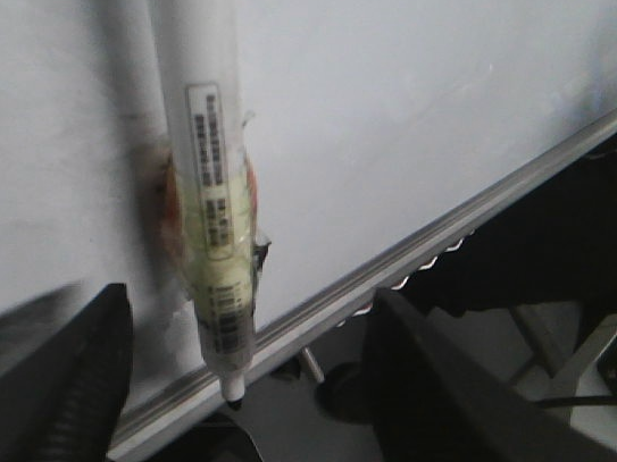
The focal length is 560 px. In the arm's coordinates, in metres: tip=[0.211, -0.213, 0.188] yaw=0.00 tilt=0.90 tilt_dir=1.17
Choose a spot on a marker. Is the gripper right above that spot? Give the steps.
Marker: pixel (207, 167)
Spot straight below the gripper: (211, 338)
Offset right in the image ≈ -0.018 m
Offset up in the image ≈ 0.025 m
Image right, in the arm's axes = (cos(yaw), sin(yaw)) = (cos(0.00), sin(0.00)) = (1.000, 0.000)
Image up, in the arm's axes = (-sin(yaw), cos(yaw)) = (0.000, 1.000)
Move = offset right · image right + offset up · image up = -0.018 · (1.000, 0.000) + 0.025 · (0.000, 1.000) = (-0.018, 0.025) m
Target = tip + move = (0.211, -0.213) + (-0.018, 0.025) = (0.193, -0.188) m
Length of the move = √((-0.018)² + 0.025²) = 0.031 m
Lined up (within 0.02 m)? 0.031 ≥ 0.02, so no
